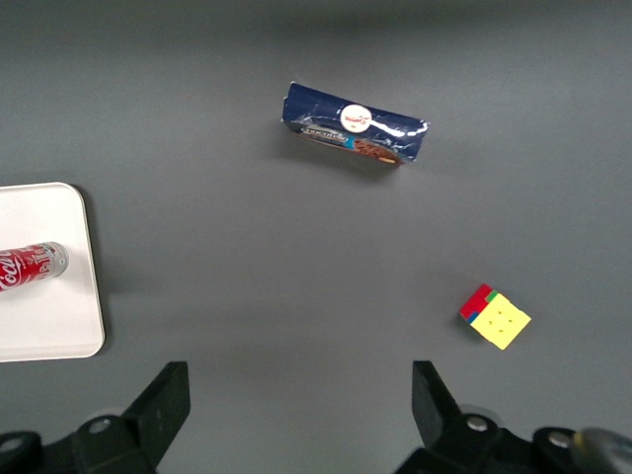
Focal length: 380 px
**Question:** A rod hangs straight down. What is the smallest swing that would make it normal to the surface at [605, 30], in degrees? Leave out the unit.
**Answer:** 0

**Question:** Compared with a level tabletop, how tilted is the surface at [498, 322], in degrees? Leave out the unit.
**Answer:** 4

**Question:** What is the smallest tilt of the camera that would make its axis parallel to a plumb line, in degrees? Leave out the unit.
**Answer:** 7

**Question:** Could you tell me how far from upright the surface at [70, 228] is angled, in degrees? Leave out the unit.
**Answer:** 89

